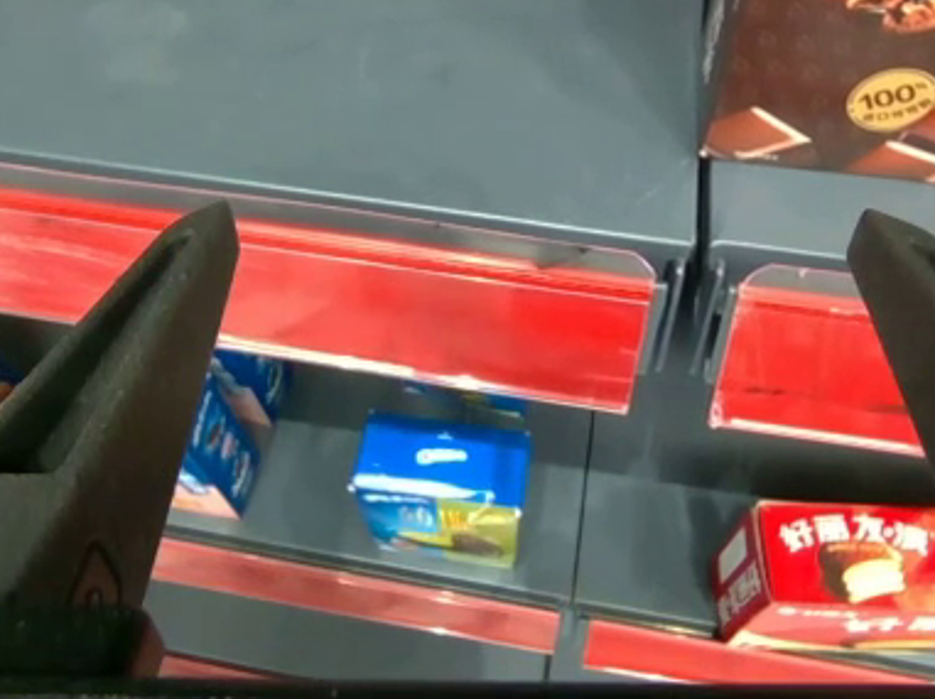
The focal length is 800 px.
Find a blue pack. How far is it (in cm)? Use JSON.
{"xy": [438, 486], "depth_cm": 45.3}
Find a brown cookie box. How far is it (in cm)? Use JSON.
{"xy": [803, 38], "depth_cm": 17.6}
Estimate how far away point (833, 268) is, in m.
0.194
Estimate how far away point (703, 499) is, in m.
0.567
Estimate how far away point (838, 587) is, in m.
0.441
